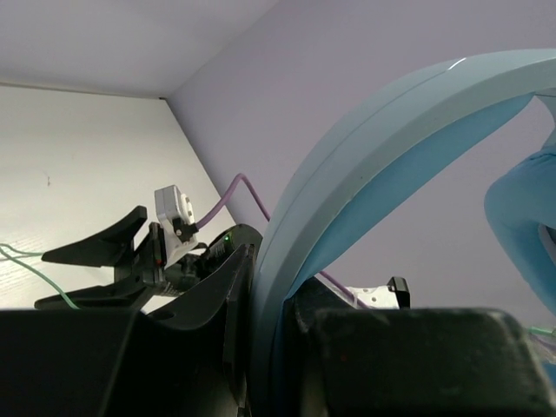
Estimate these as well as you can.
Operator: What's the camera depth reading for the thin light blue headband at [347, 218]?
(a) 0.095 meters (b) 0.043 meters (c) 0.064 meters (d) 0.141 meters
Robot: (a) 0.095 meters
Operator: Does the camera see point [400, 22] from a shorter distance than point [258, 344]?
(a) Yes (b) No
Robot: (b) No
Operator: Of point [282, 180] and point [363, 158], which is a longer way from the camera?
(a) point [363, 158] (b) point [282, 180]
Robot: (b) point [282, 180]
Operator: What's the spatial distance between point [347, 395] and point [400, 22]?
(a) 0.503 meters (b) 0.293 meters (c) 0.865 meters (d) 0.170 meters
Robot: (c) 0.865 meters
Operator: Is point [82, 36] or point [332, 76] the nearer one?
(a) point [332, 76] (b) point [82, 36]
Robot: (b) point [82, 36]
